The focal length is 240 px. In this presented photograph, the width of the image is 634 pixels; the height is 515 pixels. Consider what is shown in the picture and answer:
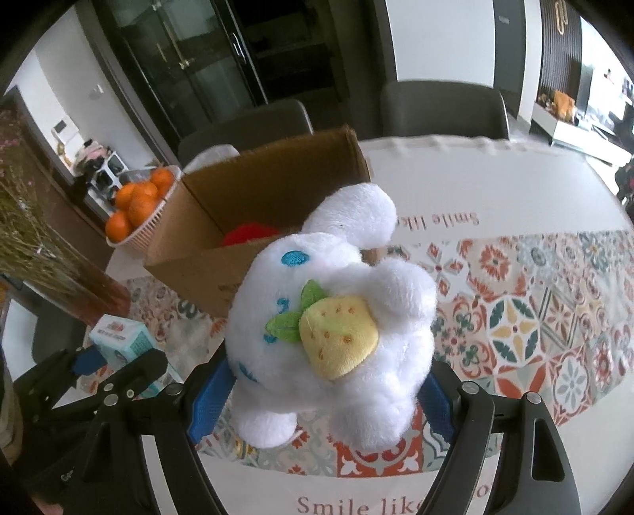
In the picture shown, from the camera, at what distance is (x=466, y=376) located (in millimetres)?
224

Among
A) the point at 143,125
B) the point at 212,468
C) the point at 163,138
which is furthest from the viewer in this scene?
the point at 163,138

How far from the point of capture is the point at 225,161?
0.266 m

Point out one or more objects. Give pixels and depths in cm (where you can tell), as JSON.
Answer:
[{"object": "white plush toy", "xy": [333, 332], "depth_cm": 7.1}, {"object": "patterned tablecloth", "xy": [534, 316]}]

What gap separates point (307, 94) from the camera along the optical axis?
1.253 metres

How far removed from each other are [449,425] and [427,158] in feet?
1.589

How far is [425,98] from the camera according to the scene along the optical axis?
44.0 centimetres

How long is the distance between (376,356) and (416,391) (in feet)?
0.091

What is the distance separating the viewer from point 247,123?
482mm

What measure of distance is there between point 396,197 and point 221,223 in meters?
0.288

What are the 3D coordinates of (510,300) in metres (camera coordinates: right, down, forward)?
(0.251, 0.036, 0.251)

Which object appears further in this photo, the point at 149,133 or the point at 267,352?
the point at 149,133

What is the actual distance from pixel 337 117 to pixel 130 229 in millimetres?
1467

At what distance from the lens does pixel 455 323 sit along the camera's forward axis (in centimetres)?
25.8

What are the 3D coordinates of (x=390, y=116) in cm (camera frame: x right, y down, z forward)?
(16.3, -36.5, 46.9)

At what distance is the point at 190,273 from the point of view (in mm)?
215

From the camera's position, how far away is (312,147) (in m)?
0.258

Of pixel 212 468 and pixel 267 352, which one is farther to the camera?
pixel 212 468
